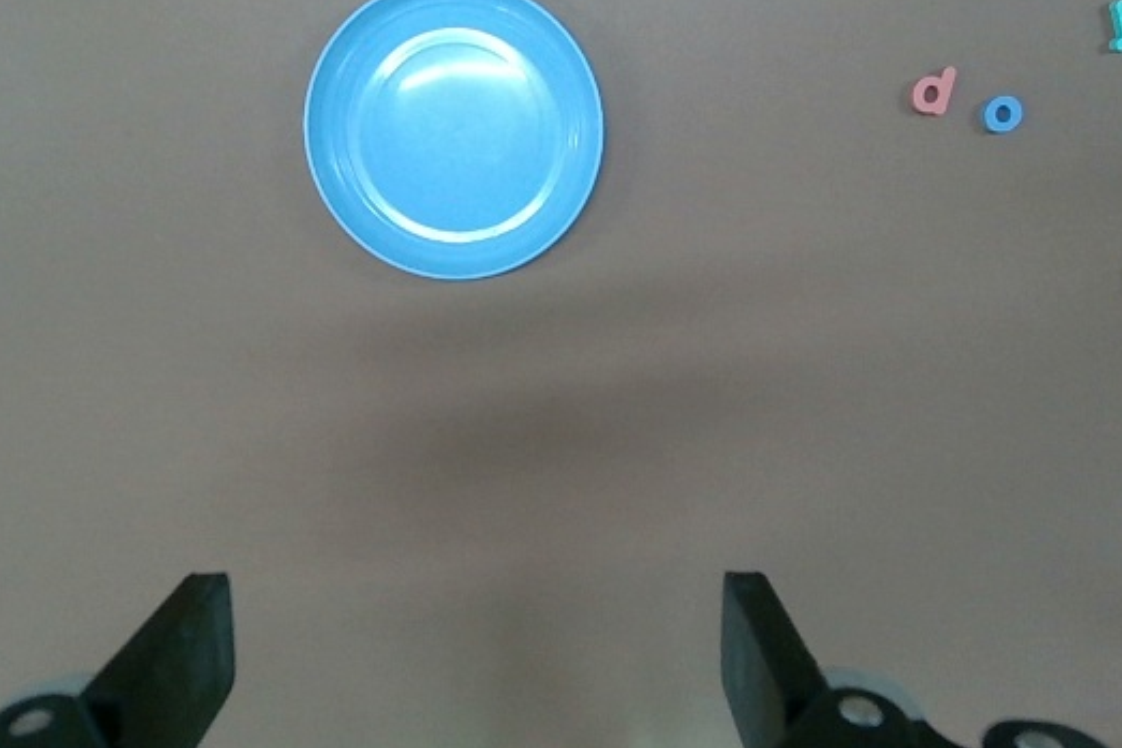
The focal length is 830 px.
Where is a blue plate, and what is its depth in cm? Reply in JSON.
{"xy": [451, 97], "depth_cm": 56.2}
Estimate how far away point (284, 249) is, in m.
0.588
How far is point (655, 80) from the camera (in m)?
0.562
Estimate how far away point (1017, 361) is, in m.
0.597
